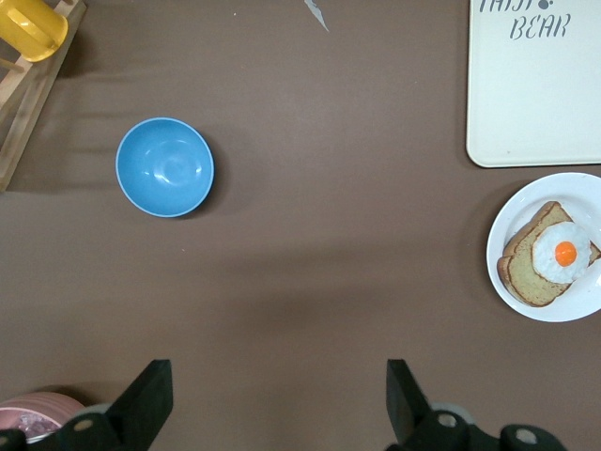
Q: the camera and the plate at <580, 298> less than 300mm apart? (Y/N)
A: N
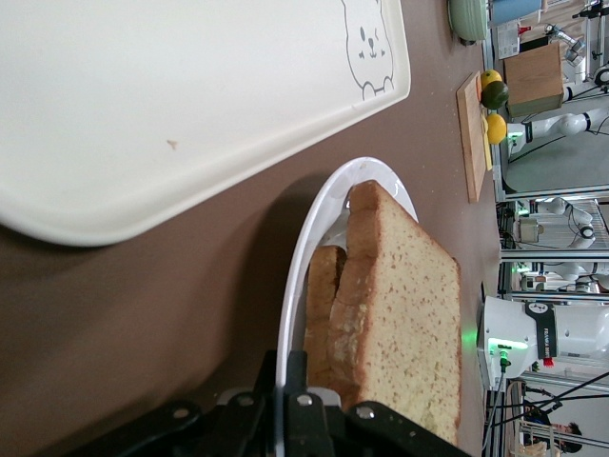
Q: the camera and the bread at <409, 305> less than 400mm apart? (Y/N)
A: Y
